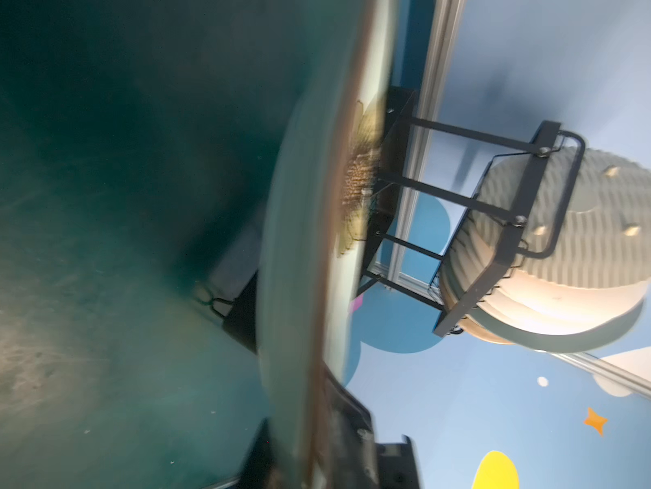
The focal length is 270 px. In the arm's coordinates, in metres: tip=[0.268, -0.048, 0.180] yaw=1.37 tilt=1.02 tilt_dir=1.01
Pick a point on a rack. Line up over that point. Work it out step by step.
Rack: pixel (504, 236)
Where the gripper would land: (56, 244)
Gap right in the picture ≈ 0.269 m
Gap up in the picture ≈ -0.065 m (measured parallel to the ground, though from here the point appears above the landing spot)
Picture right, in the arm's axes = (cos(yaw), sin(yaw)) = (cos(1.37), sin(1.37)) = (0.199, 0.980)
Picture up, in the arm's axes = (-sin(yaw), cos(yaw)) = (-0.980, 0.199)
Move = gap right * picture right + gap up * picture up = 0.269 * (0.199, 0.980) + (-0.065) * (-0.980, 0.199) = (0.117, 0.251) m
Target = tip + move = (0.268, -0.048) + (0.117, 0.251) = (0.385, 0.203) m
Length of the move = sqrt(0.117^2 + 0.251^2) = 0.277 m
Already lined up (within 0.02 m)? 0.277 >= 0.02, so no
